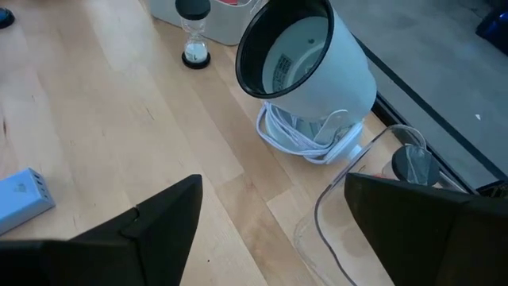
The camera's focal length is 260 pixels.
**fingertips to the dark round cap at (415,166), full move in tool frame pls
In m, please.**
Shift 0.152 metres right, 0.058 metres down and 0.138 metres forward.

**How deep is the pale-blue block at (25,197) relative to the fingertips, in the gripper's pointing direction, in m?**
About 0.131 metres.

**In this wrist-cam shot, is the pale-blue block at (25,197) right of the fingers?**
No.

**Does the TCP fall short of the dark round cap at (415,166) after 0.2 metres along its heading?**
No.

